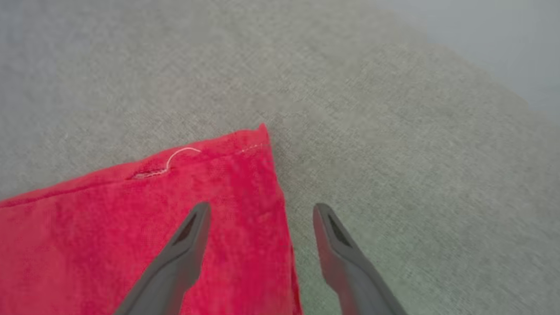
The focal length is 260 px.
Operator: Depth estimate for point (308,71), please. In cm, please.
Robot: 18.2 centimetres
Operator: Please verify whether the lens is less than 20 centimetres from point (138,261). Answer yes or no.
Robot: yes
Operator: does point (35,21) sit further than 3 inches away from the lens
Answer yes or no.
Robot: yes
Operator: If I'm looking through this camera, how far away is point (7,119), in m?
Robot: 0.159 metres
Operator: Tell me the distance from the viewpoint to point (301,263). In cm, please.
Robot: 14.4 centimetres
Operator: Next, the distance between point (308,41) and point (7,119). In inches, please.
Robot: 8.5 inches
